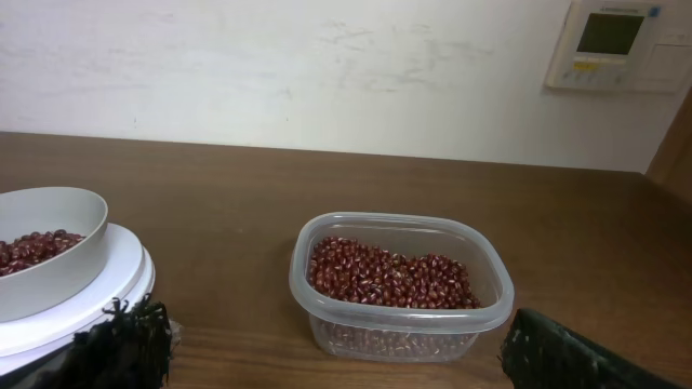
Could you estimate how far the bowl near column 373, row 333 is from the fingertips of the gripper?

approx. 16.3cm

